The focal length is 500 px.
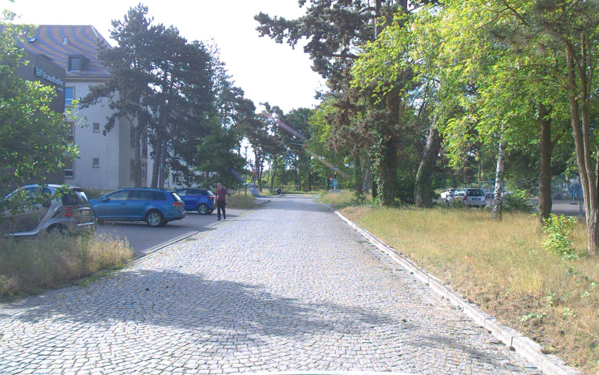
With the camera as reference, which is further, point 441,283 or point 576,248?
point 576,248

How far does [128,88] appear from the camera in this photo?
46.6 m

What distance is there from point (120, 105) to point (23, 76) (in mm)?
36593

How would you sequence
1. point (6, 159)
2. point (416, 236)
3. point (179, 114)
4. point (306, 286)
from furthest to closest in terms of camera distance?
1. point (179, 114)
2. point (416, 236)
3. point (6, 159)
4. point (306, 286)

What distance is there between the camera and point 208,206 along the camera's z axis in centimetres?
2955

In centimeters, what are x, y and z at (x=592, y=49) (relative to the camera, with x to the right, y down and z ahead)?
(584, -260, 1021)

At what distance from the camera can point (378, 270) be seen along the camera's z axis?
1002 centimetres

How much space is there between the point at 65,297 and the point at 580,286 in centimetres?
710

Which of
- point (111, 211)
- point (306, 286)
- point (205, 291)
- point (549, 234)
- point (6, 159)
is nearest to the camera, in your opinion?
point (205, 291)

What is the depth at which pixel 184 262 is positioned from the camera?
421 inches

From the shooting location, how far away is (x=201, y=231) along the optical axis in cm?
1945

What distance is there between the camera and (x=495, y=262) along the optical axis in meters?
7.54

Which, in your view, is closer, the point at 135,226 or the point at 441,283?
the point at 441,283

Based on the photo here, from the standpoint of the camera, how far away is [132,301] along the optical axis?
683 centimetres

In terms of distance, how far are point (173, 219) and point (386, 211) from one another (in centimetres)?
893

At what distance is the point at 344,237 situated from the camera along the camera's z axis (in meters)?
16.8

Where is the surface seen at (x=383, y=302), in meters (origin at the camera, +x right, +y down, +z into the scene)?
(1.10, 1.56, 7.04)

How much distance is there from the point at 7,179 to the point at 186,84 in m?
41.5

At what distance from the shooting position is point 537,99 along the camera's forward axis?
1157 centimetres

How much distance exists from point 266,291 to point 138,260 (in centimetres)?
487

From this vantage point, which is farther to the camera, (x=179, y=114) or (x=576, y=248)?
(x=179, y=114)

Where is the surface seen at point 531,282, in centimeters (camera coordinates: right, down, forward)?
(301, 124, 668)

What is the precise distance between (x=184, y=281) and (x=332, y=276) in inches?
103
